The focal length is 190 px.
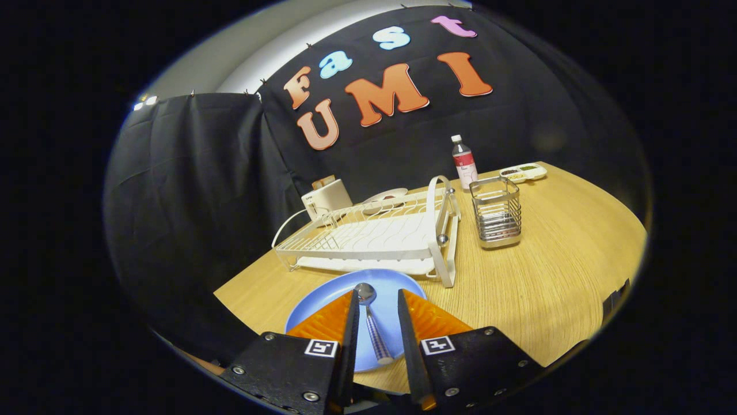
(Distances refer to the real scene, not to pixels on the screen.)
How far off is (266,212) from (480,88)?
1.327m

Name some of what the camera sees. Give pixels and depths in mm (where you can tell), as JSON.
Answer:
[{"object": "metal spoon", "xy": [369, 323]}, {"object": "round blue plate", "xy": [385, 282], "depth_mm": 256}]

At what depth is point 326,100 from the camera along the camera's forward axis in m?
0.791

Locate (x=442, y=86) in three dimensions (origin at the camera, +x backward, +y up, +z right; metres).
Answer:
(-0.569, 0.619, 0.286)

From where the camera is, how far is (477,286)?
0.193 meters

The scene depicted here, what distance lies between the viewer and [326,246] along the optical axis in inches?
19.00

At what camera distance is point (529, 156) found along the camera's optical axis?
1.816 ft

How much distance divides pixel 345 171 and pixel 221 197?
2.377 ft

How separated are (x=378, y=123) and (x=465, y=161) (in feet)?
1.620

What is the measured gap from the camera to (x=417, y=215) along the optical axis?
0.465 m

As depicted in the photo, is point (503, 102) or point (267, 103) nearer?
point (503, 102)

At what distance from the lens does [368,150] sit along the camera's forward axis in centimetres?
84.9

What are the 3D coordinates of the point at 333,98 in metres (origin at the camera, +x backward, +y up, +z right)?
(-0.773, 0.685, -0.207)

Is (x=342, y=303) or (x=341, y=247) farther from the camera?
(x=341, y=247)

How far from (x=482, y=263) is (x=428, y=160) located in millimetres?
644

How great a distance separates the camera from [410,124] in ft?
2.350

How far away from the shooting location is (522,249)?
20.8 centimetres

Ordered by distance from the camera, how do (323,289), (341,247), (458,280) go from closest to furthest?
(458,280) → (323,289) → (341,247)
